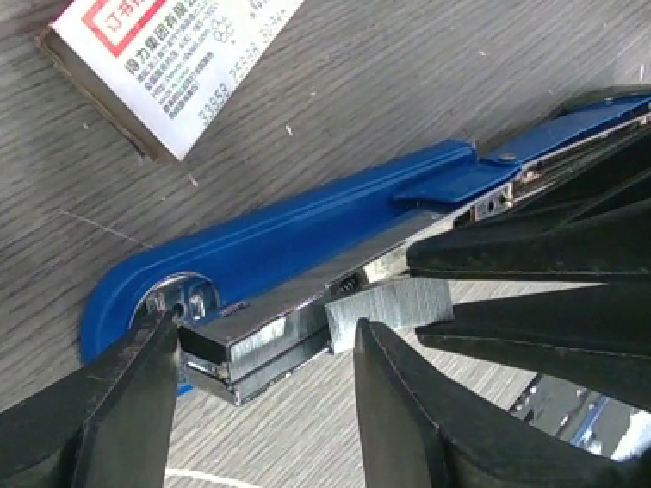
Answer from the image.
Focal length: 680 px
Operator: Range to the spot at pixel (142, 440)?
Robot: 104 millimeters
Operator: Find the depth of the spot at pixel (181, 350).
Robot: 144 millimeters
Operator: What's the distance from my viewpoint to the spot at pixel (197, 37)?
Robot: 141 millimeters
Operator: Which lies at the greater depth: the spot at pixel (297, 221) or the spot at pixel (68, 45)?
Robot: the spot at pixel (297, 221)
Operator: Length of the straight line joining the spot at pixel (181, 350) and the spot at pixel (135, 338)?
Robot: 21 millimeters
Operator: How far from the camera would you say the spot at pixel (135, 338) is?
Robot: 124 millimeters
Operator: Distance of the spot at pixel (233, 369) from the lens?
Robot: 136 millimeters
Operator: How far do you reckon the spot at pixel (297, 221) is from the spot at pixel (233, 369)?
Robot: 59 millimeters
